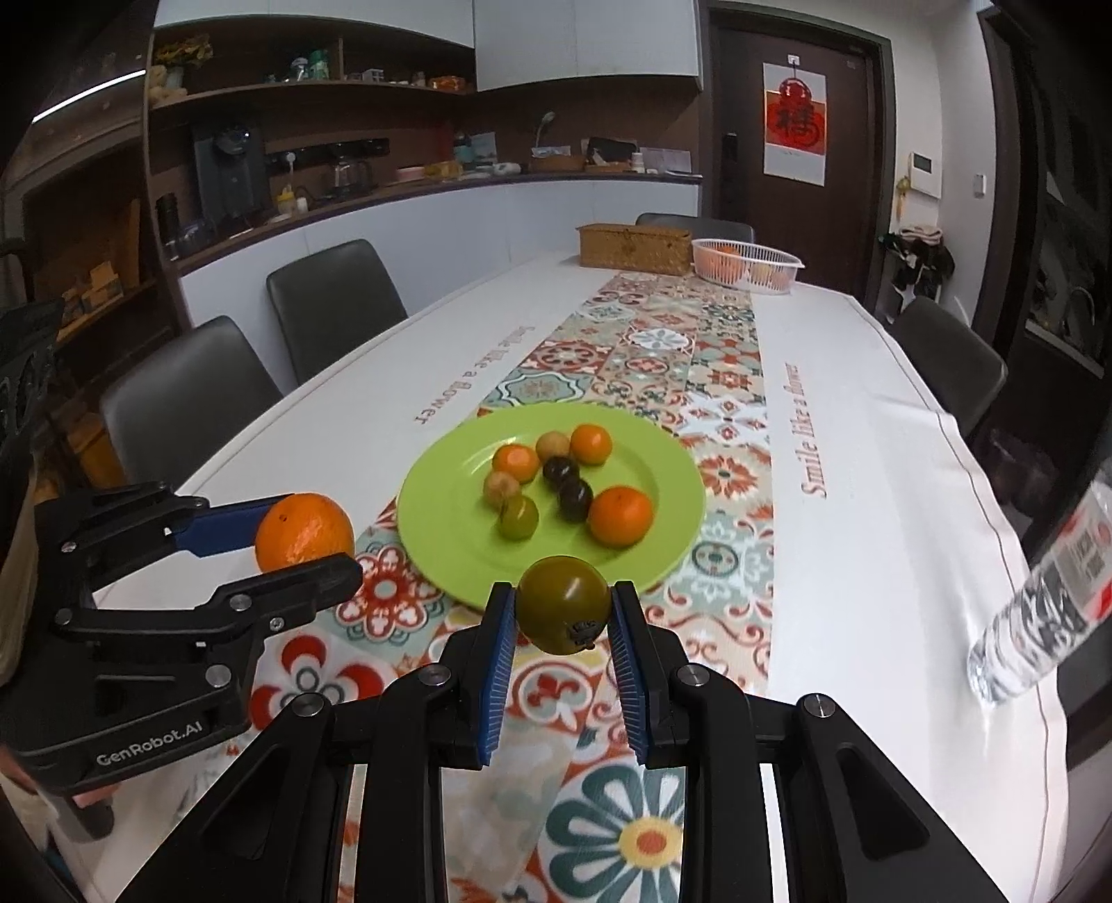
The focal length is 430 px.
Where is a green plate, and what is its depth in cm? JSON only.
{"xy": [445, 522], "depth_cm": 29.3}
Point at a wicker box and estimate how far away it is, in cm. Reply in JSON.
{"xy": [611, 246], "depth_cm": 88.0}
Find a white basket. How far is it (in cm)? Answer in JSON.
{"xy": [735, 264], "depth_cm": 76.6}
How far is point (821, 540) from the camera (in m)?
0.275
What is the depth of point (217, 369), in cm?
63.6
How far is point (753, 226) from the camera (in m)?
1.799
